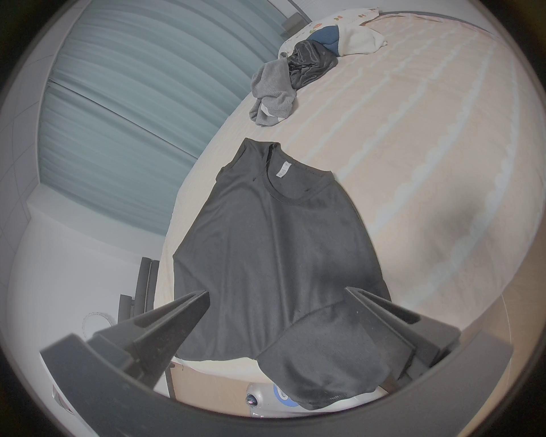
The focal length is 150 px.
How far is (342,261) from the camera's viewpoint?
0.14 m

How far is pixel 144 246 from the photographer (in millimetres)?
1871

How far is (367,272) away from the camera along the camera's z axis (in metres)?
0.12

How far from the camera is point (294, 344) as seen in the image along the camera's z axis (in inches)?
5.14

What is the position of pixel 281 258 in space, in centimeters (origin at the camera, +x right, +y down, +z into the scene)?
(1.2, 5.2, 18.9)

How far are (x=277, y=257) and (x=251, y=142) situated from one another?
1.034 feet

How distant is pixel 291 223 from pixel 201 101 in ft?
5.18

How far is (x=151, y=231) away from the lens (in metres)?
2.04

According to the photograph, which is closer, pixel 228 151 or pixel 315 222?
pixel 315 222

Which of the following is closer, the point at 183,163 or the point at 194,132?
the point at 194,132

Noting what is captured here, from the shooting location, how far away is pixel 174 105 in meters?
1.02

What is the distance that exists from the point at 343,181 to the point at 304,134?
0.479 ft

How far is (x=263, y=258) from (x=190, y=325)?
0.495 ft

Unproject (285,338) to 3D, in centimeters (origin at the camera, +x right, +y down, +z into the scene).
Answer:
(1.5, 13.8, 14.1)

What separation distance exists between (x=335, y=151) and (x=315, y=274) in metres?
0.17

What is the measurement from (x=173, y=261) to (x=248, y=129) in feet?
2.08

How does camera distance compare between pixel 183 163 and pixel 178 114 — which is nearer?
pixel 178 114

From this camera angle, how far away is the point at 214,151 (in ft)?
2.55

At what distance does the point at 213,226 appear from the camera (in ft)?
1.21

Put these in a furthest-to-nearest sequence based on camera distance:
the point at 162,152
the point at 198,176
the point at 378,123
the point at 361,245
the point at 162,152
the point at 198,176
the point at 378,123
the point at 361,245

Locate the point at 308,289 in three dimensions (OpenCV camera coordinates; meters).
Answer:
(0.039, 0.077, 0.147)

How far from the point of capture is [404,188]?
11.6 cm

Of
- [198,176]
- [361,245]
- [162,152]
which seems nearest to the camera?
[361,245]
